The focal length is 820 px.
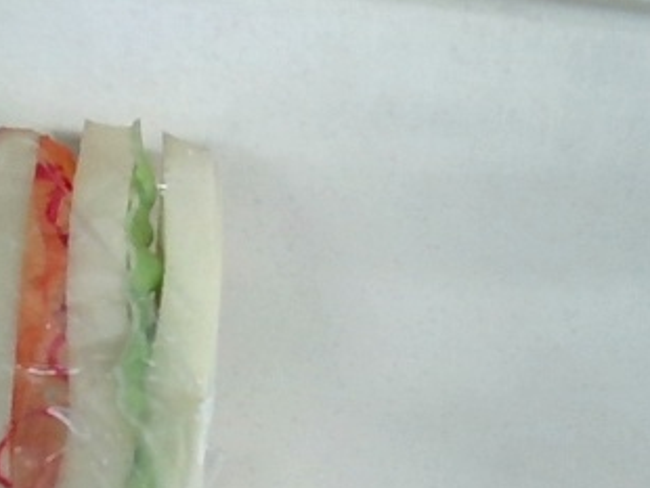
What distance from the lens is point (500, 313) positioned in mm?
250

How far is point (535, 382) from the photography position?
0.26 m

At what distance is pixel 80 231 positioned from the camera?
14.3cm

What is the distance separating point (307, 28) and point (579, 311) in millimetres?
118

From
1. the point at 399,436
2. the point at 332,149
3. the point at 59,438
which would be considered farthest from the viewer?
the point at 399,436

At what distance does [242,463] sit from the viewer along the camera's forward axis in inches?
9.13

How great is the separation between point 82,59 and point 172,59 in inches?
0.89

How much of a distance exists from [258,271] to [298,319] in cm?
1.8

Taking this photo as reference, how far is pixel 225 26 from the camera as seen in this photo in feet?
0.69

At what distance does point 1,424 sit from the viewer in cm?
11.9

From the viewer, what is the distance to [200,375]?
0.444 ft

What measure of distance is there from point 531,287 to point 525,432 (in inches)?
1.82

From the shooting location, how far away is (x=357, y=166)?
0.748 ft

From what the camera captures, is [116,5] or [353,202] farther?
[353,202]

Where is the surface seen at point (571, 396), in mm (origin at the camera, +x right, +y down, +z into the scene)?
(76, 48, 263)

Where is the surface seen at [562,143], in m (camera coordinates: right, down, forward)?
(0.065, -0.027, 0.246)

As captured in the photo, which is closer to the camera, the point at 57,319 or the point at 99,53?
the point at 57,319

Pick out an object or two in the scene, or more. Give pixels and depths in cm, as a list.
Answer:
- sandwich [76, 396]: 12.3 cm
- tray [462, 250]: 24.2 cm
